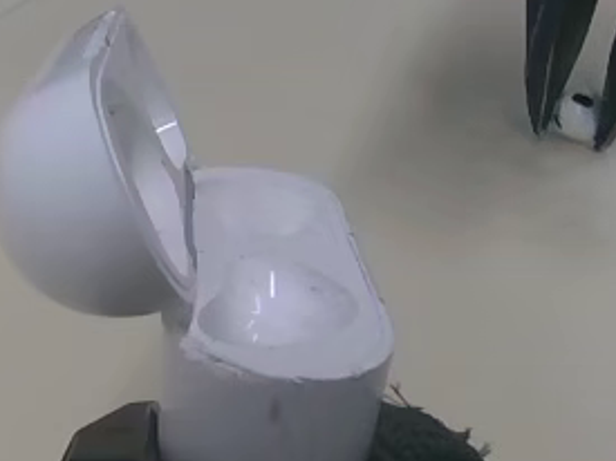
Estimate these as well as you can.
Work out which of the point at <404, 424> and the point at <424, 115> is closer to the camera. the point at <404, 424>
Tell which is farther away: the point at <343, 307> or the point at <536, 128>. The farther one is the point at <536, 128>.
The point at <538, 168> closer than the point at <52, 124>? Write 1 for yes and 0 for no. 0
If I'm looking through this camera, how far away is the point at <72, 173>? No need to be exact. Close to 0.07 m.
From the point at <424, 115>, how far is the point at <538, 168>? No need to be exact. 0.05 m
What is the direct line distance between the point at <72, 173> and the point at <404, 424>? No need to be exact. I'd say 0.04 m.
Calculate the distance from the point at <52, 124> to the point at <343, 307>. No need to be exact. I'd say 0.03 m.
